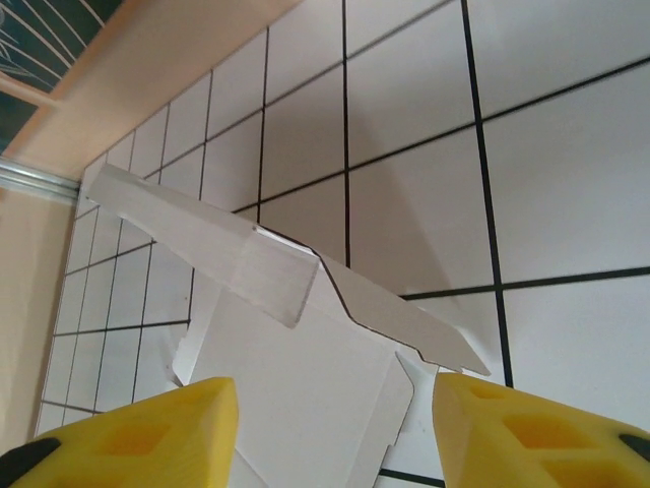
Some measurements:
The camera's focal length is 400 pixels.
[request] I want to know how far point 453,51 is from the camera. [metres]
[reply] ~0.262 metres.
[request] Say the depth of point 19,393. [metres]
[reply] ~0.686 metres.
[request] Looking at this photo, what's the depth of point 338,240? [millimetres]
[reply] ~293 millimetres.
